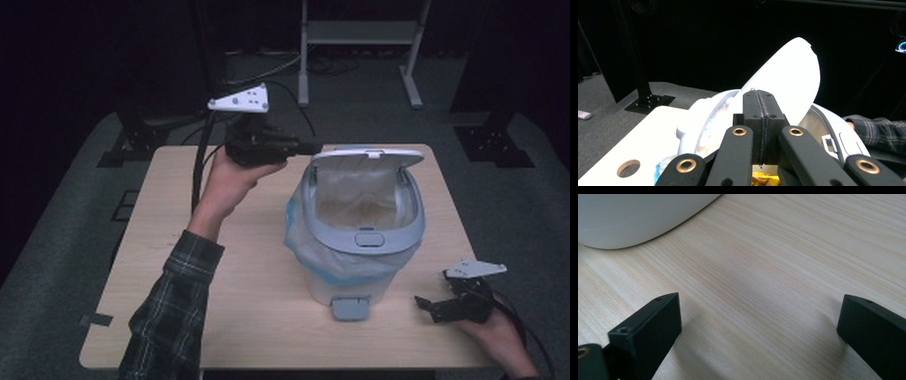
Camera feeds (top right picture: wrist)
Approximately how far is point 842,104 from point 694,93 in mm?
1444

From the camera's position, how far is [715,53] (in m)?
1.393

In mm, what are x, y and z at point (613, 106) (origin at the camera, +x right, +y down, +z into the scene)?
(-1286, 133, 1662)

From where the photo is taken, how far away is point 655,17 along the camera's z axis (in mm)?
1346

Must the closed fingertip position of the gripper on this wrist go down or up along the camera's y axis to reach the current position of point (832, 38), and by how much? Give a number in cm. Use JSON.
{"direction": "up", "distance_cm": 37.9}

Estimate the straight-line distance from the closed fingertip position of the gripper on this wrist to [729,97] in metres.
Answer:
0.127

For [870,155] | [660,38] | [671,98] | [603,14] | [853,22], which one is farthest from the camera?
[671,98]

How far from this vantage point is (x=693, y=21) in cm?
129.2

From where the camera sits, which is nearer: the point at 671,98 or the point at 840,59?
the point at 840,59

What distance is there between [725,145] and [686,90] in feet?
6.370

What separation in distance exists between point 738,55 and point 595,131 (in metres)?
1.328

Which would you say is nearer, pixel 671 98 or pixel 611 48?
pixel 611 48

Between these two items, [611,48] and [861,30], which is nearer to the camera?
[861,30]

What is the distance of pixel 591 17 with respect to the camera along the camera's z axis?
111.5 centimetres

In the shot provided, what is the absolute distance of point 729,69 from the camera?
1.449m

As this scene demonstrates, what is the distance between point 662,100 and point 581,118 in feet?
2.211

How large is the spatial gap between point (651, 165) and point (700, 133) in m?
0.338

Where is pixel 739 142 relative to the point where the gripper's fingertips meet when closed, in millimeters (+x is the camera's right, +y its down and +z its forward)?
(-10, 11, -49)

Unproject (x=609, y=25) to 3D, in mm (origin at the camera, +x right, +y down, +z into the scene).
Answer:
(-981, -502, 1231)

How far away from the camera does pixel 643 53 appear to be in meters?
1.555

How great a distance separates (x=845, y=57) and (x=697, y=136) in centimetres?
130.4

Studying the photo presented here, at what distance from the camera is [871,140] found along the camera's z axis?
44.7 centimetres

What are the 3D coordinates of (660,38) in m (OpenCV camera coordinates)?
(-0.704, -0.465, 1.440)

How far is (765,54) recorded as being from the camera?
1.298m

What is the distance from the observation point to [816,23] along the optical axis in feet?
3.609

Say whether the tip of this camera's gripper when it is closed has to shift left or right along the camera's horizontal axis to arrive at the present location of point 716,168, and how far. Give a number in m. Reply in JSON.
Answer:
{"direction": "left", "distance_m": 0.018}

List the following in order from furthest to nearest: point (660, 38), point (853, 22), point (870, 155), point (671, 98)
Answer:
point (671, 98)
point (660, 38)
point (853, 22)
point (870, 155)
